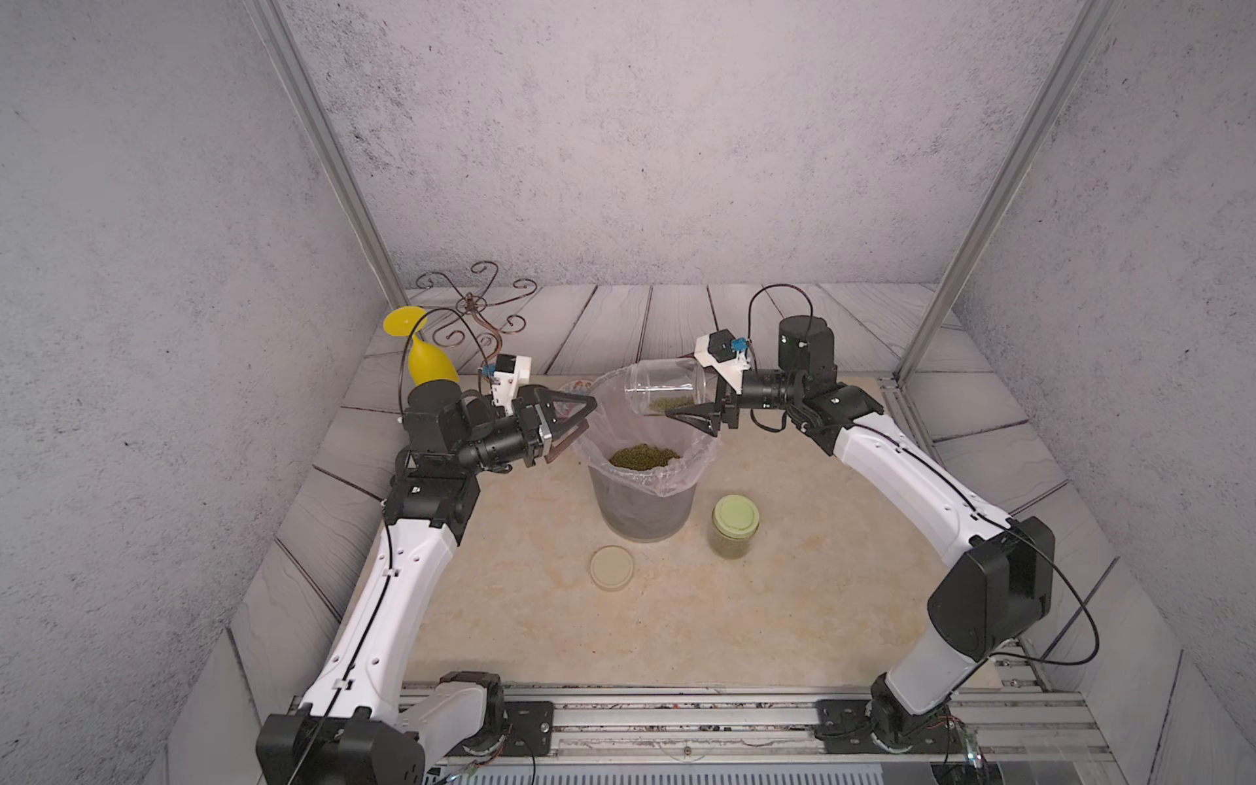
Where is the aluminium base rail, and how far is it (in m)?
(1001, 722), 0.759 m
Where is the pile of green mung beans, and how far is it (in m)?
(643, 456), 0.998 m
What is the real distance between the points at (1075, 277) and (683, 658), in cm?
86.9
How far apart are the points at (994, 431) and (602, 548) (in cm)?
79.4
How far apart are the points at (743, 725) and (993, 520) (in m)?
0.504
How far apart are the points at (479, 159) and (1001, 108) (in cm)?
89.3
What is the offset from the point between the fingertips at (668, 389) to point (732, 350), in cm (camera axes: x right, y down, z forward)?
7.6, -4.4, -10.4
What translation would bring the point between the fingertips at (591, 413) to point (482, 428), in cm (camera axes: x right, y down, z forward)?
-12.7, 1.9, -6.3
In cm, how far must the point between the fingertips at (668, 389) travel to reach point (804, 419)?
20.4
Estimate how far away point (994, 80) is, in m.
0.794
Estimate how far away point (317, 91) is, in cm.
79.8
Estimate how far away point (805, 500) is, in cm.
100.2
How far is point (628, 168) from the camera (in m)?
0.902
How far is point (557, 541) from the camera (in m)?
0.952
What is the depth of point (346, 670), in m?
0.407
